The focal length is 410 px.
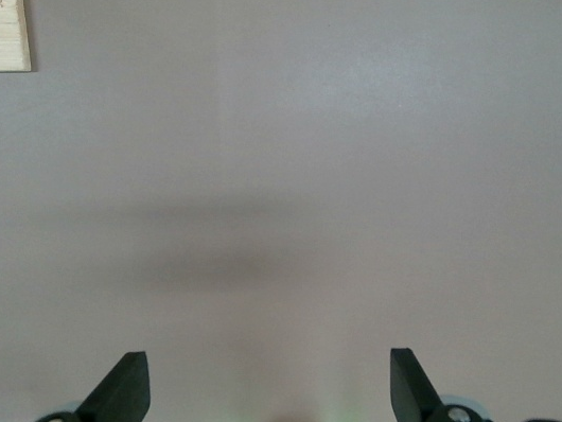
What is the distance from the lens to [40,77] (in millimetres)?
627

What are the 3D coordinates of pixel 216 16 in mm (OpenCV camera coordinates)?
(-93, -283, 596)

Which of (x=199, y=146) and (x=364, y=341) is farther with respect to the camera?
(x=364, y=341)

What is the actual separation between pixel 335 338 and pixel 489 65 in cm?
48.6

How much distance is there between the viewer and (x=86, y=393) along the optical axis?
0.721 metres

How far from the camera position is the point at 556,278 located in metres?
0.637

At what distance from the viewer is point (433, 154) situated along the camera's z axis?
61.4 cm

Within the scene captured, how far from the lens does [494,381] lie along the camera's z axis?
0.676 metres

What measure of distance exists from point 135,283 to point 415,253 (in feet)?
1.492

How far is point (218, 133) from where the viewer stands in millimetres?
627

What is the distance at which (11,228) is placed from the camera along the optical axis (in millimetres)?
673

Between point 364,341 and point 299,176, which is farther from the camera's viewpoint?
point 364,341

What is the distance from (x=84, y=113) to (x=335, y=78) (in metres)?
0.385

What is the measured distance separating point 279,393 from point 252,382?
0.050 m

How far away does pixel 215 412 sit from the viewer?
28.17 inches

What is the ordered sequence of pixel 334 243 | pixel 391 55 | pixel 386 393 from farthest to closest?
1. pixel 386 393
2. pixel 334 243
3. pixel 391 55

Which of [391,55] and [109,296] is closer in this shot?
[391,55]

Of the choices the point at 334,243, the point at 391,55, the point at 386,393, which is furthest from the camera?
the point at 386,393

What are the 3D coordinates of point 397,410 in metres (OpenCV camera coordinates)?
(0.039, 0.067, 0.137)

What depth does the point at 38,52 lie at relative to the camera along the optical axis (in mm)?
620

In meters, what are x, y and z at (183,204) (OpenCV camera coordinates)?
(-0.152, -0.011, 0.650)

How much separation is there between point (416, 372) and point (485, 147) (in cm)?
56.9

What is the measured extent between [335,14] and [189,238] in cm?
40.4
